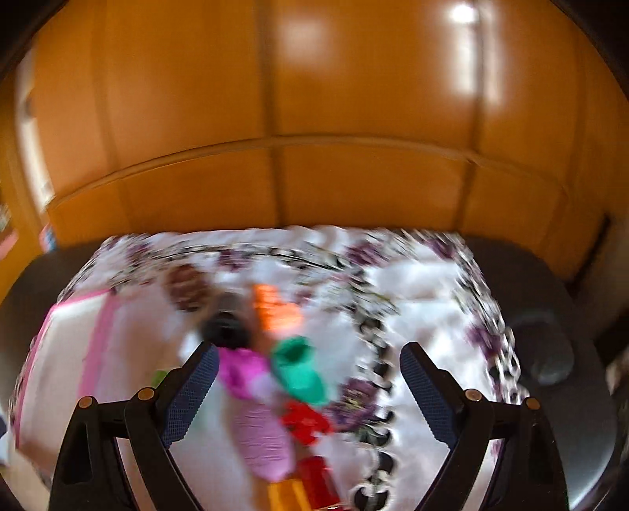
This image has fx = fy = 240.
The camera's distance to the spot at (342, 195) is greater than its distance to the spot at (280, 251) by 2.3 inches.
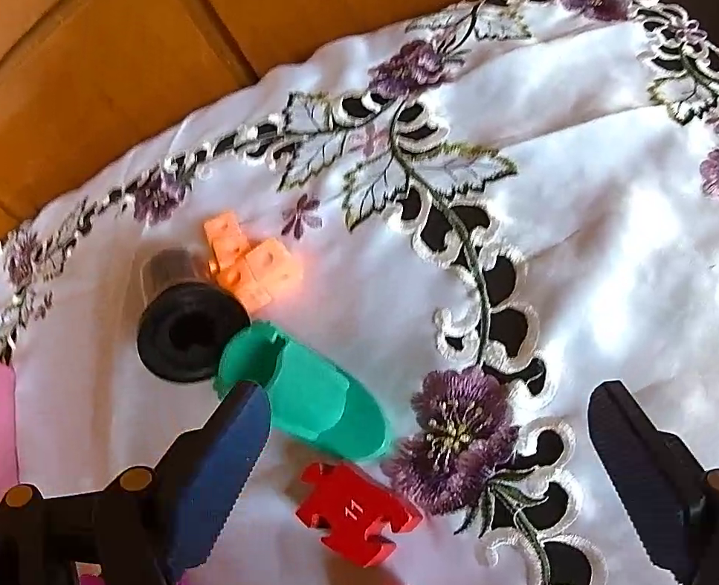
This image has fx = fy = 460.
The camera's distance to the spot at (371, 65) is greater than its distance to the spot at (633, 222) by 4.7 inches.
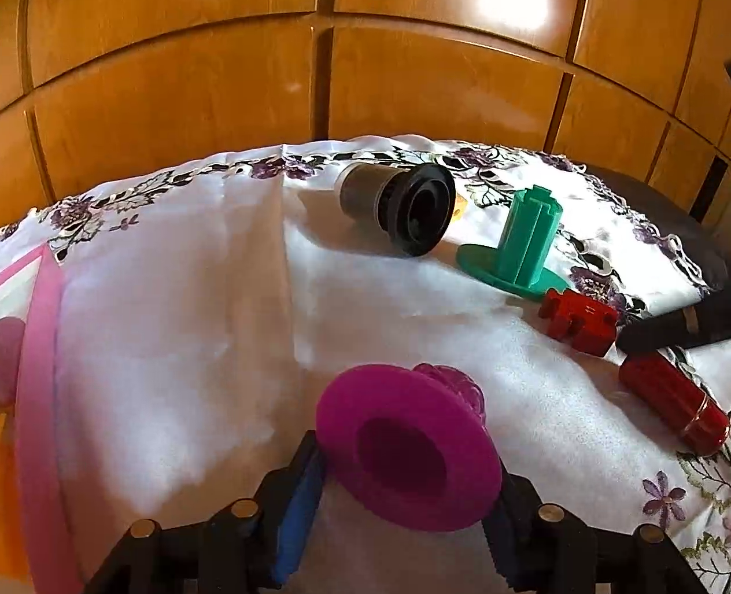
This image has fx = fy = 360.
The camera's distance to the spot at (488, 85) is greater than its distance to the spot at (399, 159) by 3.8 inches.
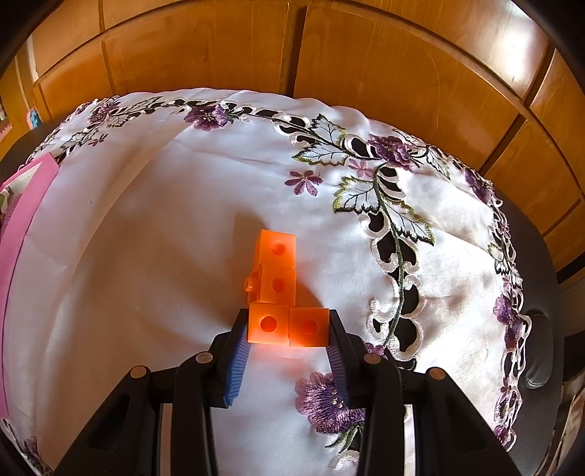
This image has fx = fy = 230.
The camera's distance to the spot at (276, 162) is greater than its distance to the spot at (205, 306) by 2.3 inches.
